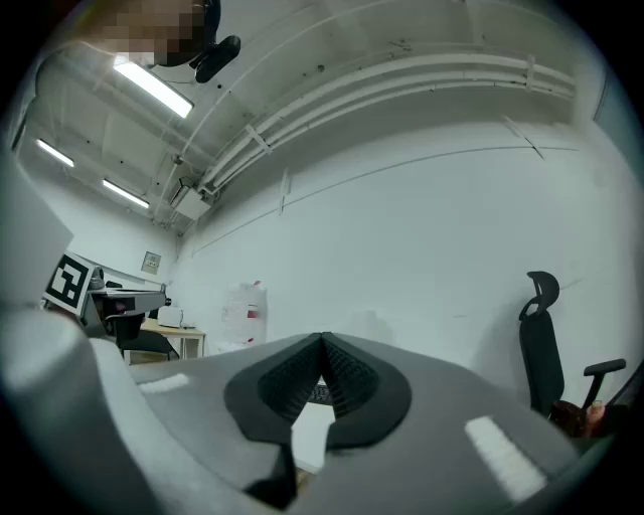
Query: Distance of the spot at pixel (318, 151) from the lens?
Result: The depth is 166.7 cm.
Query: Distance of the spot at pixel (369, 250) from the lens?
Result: The depth is 93.4 cm.
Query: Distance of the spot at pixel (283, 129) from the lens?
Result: The depth is 127.9 cm.
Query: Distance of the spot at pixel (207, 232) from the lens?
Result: The depth is 253.2 cm.
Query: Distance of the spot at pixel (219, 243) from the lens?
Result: The depth is 204.5 cm.
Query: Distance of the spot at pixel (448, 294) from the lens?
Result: The depth is 64.7 cm.
